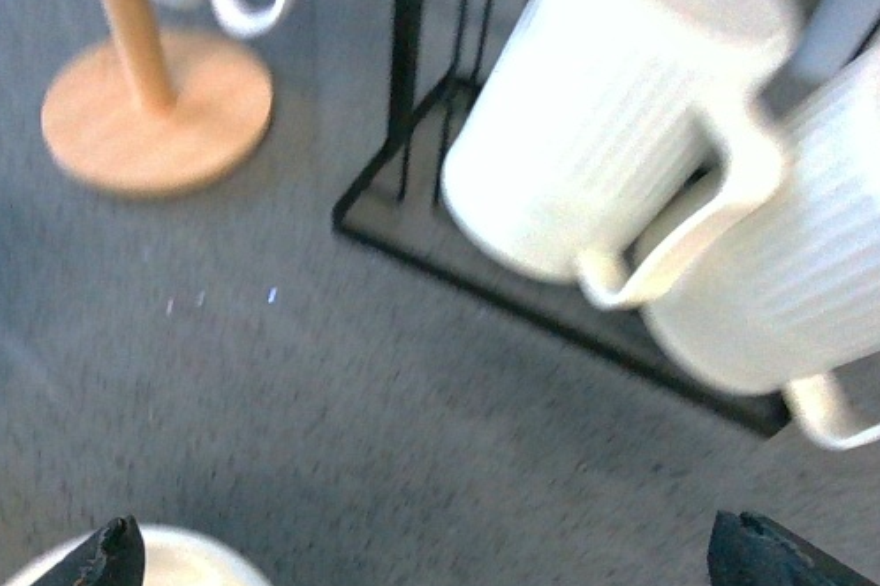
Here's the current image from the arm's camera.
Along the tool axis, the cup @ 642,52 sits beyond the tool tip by 5.4 inches.
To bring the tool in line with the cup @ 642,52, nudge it right.
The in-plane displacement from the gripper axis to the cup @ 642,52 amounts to 2.9 inches to the right and 2.0 inches up.
